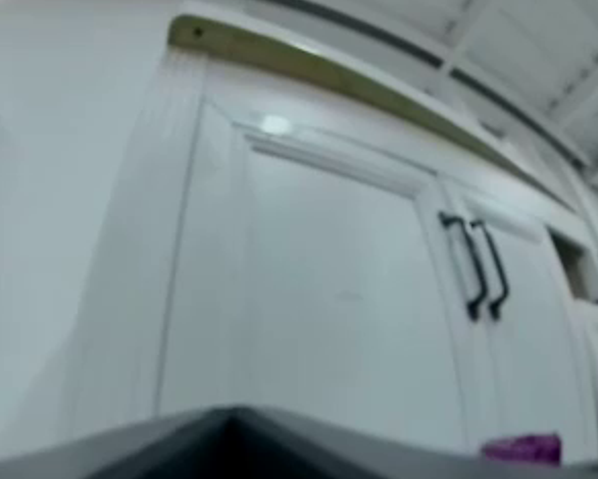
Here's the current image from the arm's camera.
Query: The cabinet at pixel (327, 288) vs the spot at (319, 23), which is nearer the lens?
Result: It looks like the cabinet at pixel (327, 288) is nearer.
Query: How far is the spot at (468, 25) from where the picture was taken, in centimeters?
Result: It's about 209.1 cm away.
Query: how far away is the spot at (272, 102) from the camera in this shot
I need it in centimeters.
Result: Depth: 30.7 cm.
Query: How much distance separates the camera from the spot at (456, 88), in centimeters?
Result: The camera is 239.9 cm from the spot at (456, 88).
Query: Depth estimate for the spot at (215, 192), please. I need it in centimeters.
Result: Close to 21.6 cm.
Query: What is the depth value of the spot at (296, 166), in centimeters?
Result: The depth is 27.8 cm.
